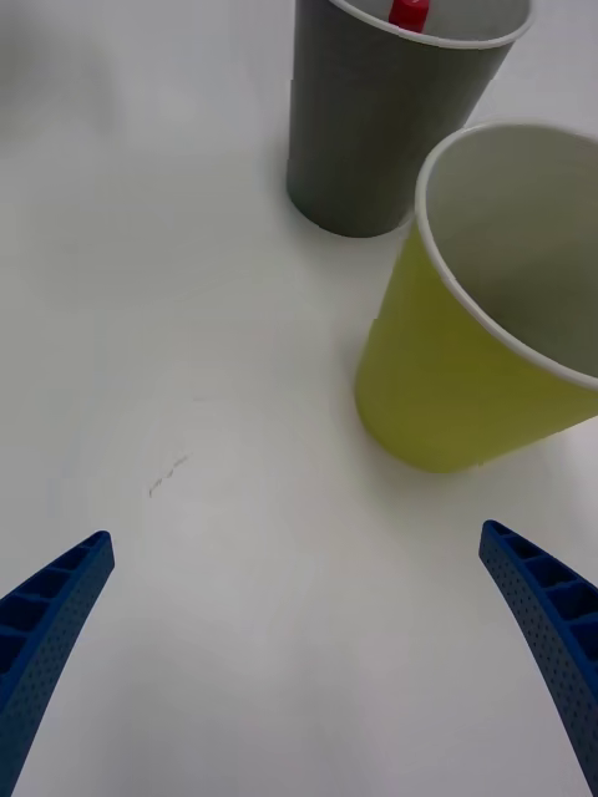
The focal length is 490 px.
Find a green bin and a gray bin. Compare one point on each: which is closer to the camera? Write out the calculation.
Green bin: at (450, 387), depth ≈ 31.1 cm
Gray bin: at (361, 137), depth ≈ 43.8 cm
Compare the depths: 31.1 < 43.8
Closer: green bin
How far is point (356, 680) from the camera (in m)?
0.372
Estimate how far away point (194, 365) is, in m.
0.457
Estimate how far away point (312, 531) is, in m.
0.415
